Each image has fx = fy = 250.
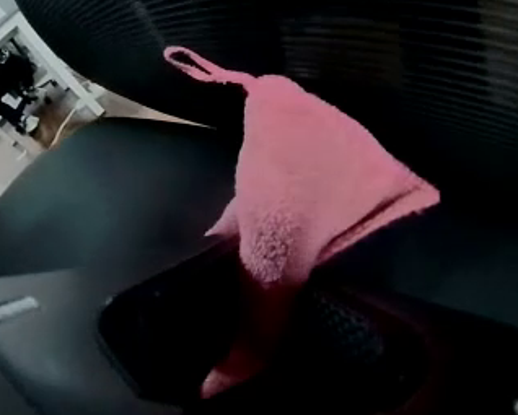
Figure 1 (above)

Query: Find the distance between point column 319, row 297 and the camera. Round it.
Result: Approximately 9 cm.
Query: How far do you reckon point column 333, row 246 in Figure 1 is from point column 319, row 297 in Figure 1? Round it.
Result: Approximately 2 cm.
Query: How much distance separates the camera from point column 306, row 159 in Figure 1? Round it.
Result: Approximately 10 cm.
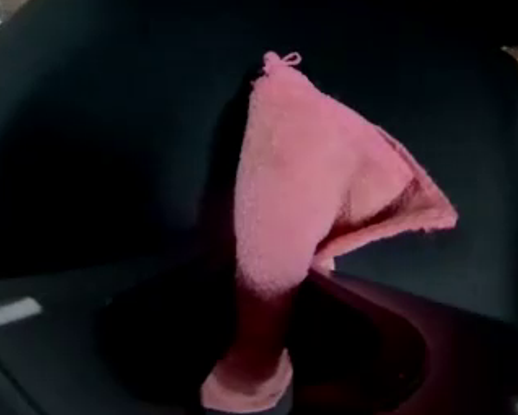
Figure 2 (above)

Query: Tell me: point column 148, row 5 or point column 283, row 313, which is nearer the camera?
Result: Point column 283, row 313.
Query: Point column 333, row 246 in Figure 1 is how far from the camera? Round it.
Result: Approximately 10 cm.
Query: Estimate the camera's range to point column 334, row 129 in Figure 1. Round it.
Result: Approximately 9 cm.
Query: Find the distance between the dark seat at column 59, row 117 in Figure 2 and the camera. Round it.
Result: Approximately 12 cm.
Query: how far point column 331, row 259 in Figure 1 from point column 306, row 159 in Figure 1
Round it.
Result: Approximately 4 cm.
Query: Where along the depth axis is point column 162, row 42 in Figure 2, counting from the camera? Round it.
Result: Approximately 12 cm.
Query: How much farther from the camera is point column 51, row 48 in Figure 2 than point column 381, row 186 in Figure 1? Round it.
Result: 2 cm.
